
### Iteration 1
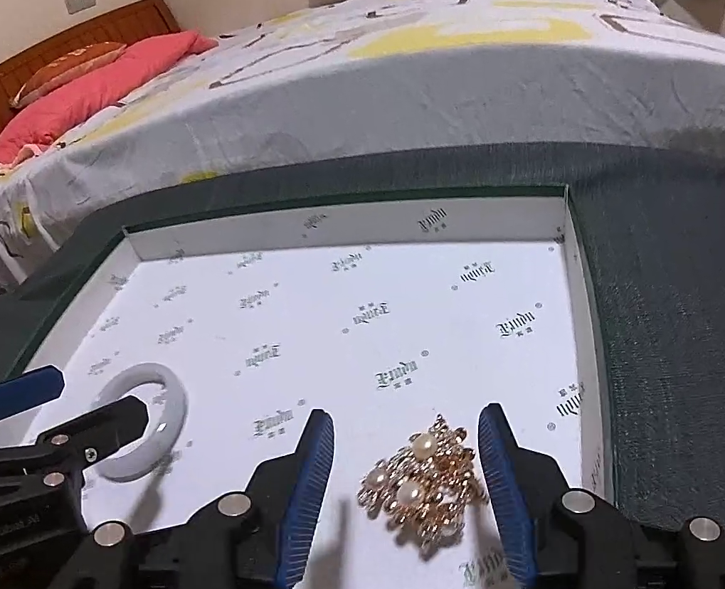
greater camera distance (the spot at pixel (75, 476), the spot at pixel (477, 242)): The spot at pixel (477, 242)
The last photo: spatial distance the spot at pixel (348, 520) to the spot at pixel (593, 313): 12.0 cm
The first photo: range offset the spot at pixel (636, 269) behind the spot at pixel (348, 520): 6.1 cm

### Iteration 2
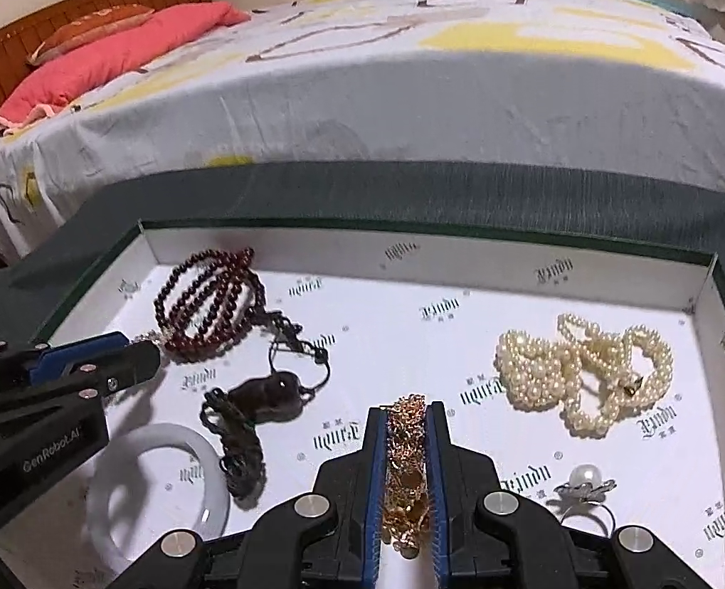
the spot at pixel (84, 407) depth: 11.3 cm
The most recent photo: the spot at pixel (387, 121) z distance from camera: 35.8 cm
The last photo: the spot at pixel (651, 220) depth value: 24.0 cm
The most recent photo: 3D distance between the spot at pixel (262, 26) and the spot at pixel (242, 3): 107.6 cm
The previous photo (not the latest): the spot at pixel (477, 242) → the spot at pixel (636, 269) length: 9.3 cm
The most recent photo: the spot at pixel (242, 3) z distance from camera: 169.4 cm
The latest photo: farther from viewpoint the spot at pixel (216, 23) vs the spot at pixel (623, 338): The spot at pixel (216, 23)
